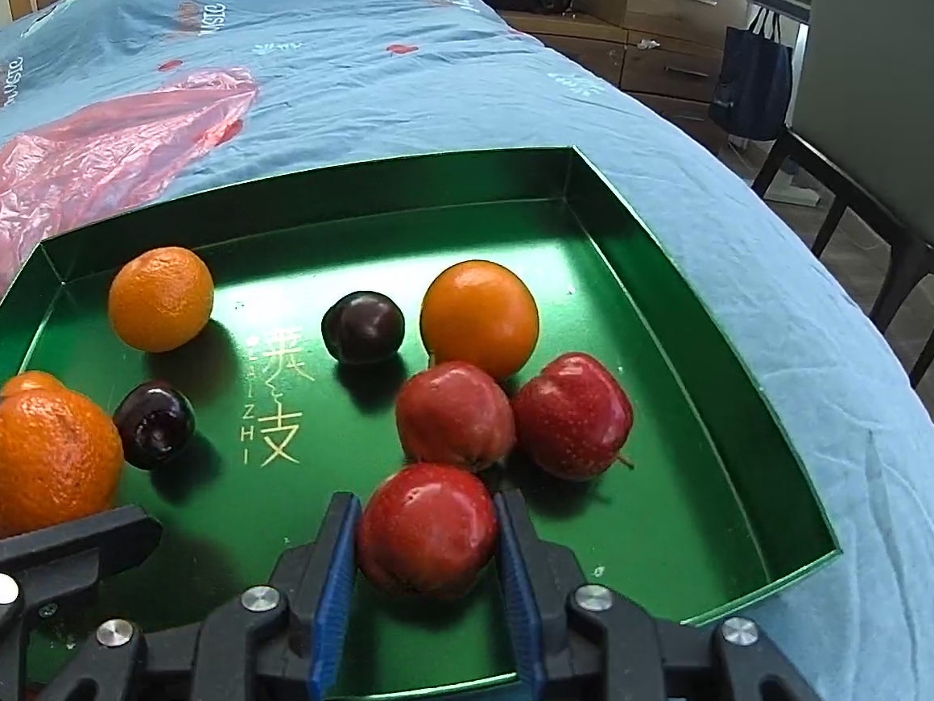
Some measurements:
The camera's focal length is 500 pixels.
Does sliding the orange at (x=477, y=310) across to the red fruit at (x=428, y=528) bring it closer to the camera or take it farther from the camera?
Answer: closer
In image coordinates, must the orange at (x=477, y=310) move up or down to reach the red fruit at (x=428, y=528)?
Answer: down
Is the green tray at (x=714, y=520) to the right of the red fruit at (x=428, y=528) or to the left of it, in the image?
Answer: right
